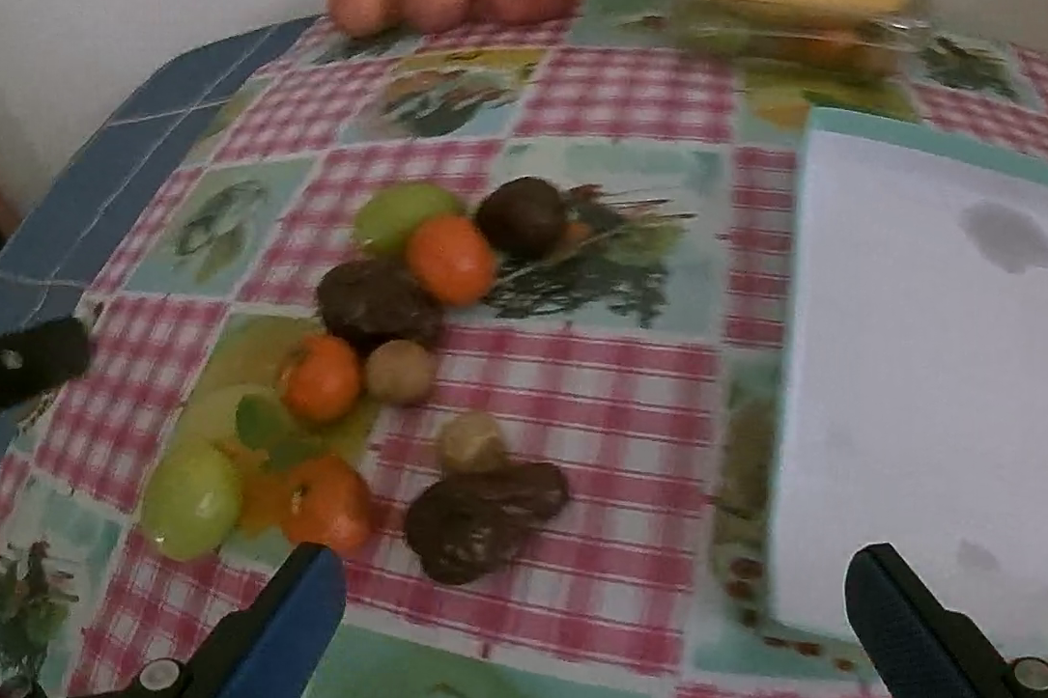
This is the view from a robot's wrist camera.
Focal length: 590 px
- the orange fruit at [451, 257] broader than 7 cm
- Nope
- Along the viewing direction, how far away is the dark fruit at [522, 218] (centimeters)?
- 24.2 cm
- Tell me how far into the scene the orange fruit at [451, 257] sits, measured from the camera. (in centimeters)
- 22.7 cm
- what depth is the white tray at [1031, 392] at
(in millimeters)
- 194 mm
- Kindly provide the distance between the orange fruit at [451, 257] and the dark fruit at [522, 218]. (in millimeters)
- 36 mm
